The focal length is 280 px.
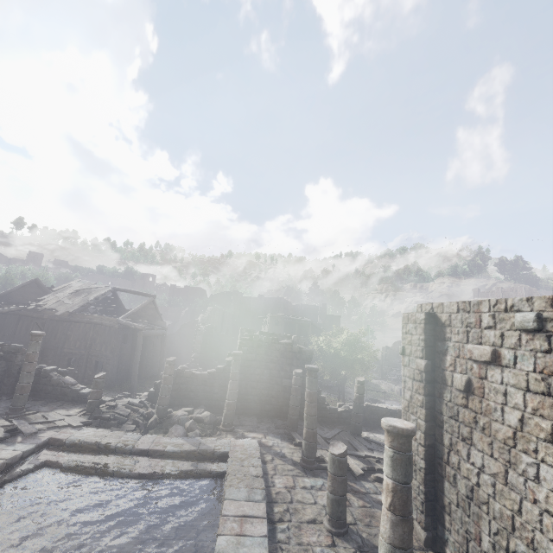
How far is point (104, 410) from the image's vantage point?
46.1 ft

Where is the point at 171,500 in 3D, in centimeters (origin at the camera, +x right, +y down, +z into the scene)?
(-334, 713, 880)

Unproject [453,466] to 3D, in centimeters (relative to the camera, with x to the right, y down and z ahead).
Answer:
(473, 508, 741)

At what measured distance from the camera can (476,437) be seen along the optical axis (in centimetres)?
680

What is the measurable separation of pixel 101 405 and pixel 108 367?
33.6ft

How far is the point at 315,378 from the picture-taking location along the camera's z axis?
11.9 meters

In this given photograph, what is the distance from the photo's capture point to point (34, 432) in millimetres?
10797

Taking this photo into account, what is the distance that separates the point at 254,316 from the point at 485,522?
54.7m

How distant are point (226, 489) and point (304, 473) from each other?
3598 millimetres

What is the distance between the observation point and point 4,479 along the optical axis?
8.90 metres

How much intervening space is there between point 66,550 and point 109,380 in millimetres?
19001

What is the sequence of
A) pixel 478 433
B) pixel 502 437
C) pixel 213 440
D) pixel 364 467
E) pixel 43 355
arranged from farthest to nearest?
pixel 43 355, pixel 213 440, pixel 364 467, pixel 478 433, pixel 502 437

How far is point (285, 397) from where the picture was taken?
17.5 m

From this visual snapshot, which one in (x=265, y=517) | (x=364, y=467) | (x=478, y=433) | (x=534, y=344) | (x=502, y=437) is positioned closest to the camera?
(x=534, y=344)

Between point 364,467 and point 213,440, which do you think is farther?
point 213,440

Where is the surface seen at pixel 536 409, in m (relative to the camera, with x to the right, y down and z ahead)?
(5.24, 2.70, 5.58)

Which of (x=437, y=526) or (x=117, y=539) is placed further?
(x=437, y=526)

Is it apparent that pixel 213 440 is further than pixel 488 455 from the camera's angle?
Yes

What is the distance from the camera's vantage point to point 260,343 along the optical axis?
1795cm

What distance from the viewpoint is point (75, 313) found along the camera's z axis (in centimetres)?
2481

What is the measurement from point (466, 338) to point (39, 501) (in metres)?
13.1

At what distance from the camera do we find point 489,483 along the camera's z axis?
6.32m

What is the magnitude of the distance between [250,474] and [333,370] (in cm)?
2264
